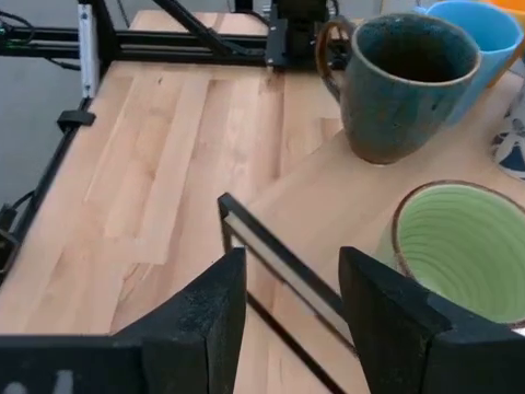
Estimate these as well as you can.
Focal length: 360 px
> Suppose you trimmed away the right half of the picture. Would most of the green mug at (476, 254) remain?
no
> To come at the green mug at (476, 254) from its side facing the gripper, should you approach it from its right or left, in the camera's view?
left
